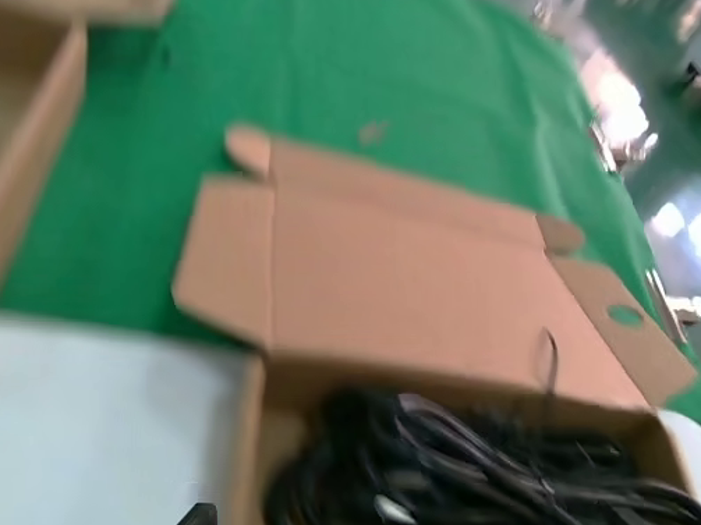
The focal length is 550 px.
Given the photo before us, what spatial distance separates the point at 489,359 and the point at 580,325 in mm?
97

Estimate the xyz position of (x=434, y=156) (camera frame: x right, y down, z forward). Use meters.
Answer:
(0.075, -0.094, 0.489)

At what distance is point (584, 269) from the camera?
16.77 inches

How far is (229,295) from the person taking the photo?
27.7cm

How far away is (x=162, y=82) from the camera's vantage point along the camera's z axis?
42.2cm

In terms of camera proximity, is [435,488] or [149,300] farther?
[149,300]

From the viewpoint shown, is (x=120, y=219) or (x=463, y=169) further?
(x=463, y=169)

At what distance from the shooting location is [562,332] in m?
0.346

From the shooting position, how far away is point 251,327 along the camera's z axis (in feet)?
0.863

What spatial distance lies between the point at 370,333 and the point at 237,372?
75mm

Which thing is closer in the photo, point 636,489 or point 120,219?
point 636,489

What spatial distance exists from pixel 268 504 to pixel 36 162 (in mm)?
220

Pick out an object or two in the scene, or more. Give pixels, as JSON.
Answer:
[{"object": "cables", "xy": [488, 485]}]

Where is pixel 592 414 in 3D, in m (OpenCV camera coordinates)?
(0.140, 0.087, 0.303)

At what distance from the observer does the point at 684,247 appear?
84.19 inches

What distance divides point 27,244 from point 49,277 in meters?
0.025

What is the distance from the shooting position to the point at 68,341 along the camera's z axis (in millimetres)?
275

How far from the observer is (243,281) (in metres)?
0.290
